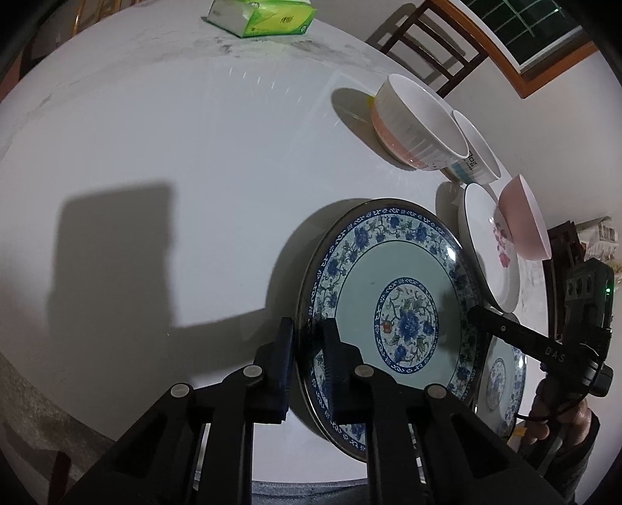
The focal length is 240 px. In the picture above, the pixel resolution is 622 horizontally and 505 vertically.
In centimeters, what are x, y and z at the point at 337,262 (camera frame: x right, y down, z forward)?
(1.6, -0.1, 14.0)

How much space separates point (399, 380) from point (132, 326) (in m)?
0.17

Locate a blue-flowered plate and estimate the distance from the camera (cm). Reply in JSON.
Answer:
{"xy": [388, 272], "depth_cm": 16.6}

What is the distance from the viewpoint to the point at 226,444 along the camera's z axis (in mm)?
46

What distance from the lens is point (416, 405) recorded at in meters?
0.06

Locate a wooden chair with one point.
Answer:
(435, 51)

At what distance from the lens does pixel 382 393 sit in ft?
0.21

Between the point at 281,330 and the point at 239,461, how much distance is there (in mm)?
67

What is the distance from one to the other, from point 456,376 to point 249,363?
178mm

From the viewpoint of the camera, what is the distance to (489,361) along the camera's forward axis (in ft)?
0.67

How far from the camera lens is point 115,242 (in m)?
0.10

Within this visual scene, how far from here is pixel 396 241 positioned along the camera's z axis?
0.564ft

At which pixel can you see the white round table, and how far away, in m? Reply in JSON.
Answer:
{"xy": [155, 136], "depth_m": 0.126}

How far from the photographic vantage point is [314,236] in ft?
0.51

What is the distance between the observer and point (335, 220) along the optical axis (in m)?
0.17

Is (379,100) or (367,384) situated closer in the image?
(367,384)

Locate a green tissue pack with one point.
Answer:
(264, 19)

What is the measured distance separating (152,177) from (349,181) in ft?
0.48

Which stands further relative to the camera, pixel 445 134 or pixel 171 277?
pixel 445 134

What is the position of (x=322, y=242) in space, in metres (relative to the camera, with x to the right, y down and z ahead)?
(0.007, -0.012, 0.130)

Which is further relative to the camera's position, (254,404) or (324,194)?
(324,194)
